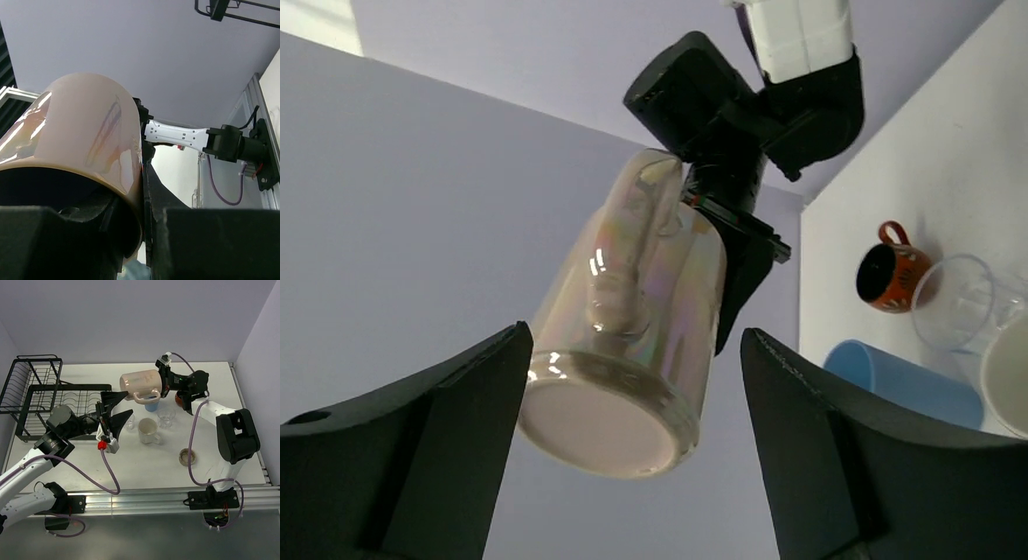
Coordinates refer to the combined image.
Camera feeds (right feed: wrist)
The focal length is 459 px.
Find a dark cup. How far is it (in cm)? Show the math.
Pixel: (891, 277)
Endpoints: (876, 306), (908, 242)
Size in pixels = sqrt((908 - 876)^2 + (306 - 242)^2) = 72 px
Actual size: about 8.5 cm
Depth = focal length * actual size / size in pixels = 459 * 8.5 / 72 = 54.2 cm
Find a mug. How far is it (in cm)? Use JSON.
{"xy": [632, 340], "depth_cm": 16.8}
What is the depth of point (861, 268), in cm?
57.3
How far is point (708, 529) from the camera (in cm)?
62.6
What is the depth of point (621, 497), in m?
0.61
